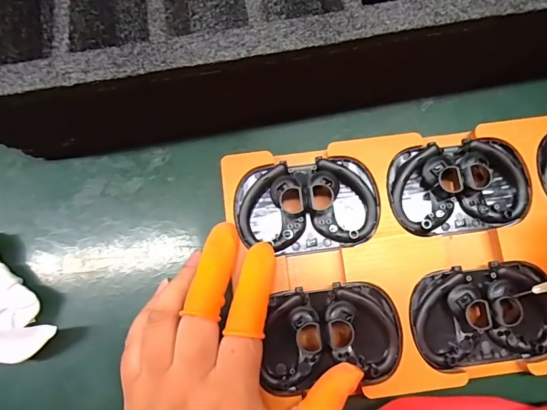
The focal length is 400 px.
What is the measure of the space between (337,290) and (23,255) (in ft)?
0.67

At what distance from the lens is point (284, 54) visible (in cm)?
20.2

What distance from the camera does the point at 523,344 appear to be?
0.747 ft

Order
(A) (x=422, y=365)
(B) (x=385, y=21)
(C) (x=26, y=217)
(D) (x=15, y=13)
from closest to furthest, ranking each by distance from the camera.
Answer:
1. (B) (x=385, y=21)
2. (A) (x=422, y=365)
3. (D) (x=15, y=13)
4. (C) (x=26, y=217)

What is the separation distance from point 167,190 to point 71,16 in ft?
0.37

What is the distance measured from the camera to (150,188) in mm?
280

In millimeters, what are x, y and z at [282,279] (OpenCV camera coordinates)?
(5, 45, 244)

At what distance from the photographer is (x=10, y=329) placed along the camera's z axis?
0.25 meters

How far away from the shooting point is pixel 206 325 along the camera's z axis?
212 mm

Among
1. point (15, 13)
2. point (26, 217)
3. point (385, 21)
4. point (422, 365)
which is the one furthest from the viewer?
point (26, 217)

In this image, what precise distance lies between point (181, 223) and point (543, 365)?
238mm

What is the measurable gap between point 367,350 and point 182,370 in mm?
108

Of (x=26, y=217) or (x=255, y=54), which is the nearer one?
(x=255, y=54)

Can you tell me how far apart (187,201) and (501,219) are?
8.03 inches

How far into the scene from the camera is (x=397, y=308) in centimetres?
23.5

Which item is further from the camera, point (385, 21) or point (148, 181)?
point (148, 181)

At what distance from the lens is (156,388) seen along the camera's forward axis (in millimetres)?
214

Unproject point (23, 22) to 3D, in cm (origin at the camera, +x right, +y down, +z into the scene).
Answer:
(-15.2, -11.1, 25.9)

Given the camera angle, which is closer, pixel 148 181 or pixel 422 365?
pixel 422 365

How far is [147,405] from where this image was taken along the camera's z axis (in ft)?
0.71

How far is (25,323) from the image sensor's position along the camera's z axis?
25.1 centimetres

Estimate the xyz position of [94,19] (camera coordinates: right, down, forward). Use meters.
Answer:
(-0.100, -0.104, 0.235)
